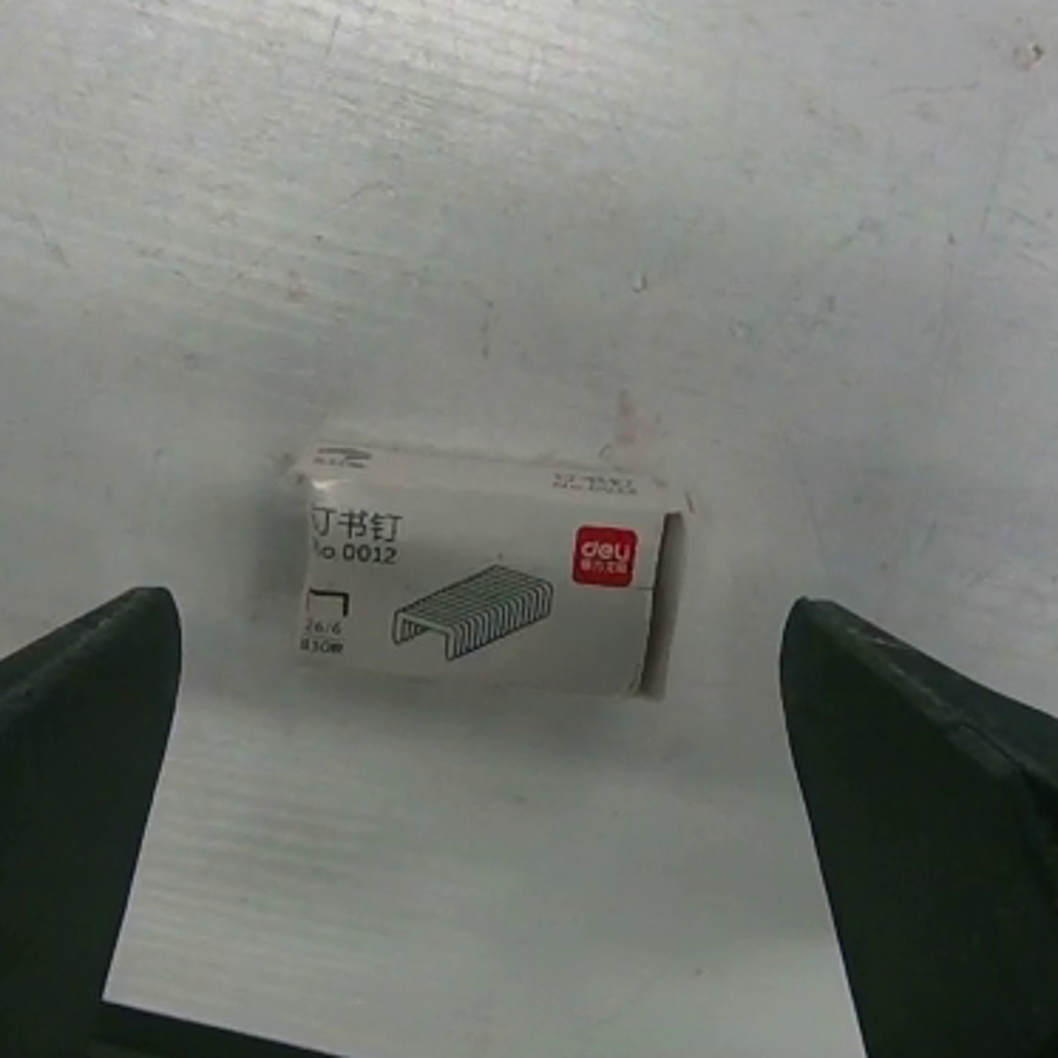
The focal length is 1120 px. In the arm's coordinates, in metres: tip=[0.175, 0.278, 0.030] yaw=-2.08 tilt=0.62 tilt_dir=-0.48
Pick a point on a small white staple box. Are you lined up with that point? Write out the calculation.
Small white staple box: at (463, 568)
Spot straight below the gripper: (479, 594)
Error right in the picture ≈ -0.002 m
Error up in the picture ≈ 0.003 m
Picture right, in the arm's axes = (cos(yaw), sin(yaw)) = (cos(-2.08), sin(-2.08)) = (-0.487, -0.873)
Picture up, in the arm's axes = (-sin(yaw), cos(yaw)) = (0.873, -0.487)
Move = error right × picture right + error up × picture up = -0.002 × (-0.487, -0.873) + 0.003 × (0.873, -0.487) = (0.004, 0.000) m
New position = tip + move = (0.175, 0.278) + (0.004, 0.000) = (0.179, 0.278) m
Length of the move = √(0.004² + 0.000²) = 0.004 m
Lined up (within 0.02 m)? 0.004 < 0.02, so yes
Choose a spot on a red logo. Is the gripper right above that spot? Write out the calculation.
Red logo: at (602, 546)
Spot straight below the gripper: (479, 594)
Error right in the picture ≈ 0.018 m
Error up in the picture ≈ 0.008 m
Picture right, in the arm's axes = (cos(yaw), sin(yaw)) = (cos(-2.08), sin(-2.08)) = (-0.487, -0.873)
Picture up, in the arm's axes = (-sin(yaw), cos(yaw)) = (0.873, -0.487)
Move = error right × picture right + error up × picture up = 0.018 × (-0.487, -0.873) + 0.008 × (0.873, -0.487) = (-0.002, -0.020) m
New position = tip + move = (0.175, 0.278) + (-0.002, -0.020) = (0.173, 0.258) m
Length of the move = √((-0.002)² + (-0.020)²) = 0.02010 m
Lined up (within 0.02 m)? 0.02010 ≥ 0.02, so no
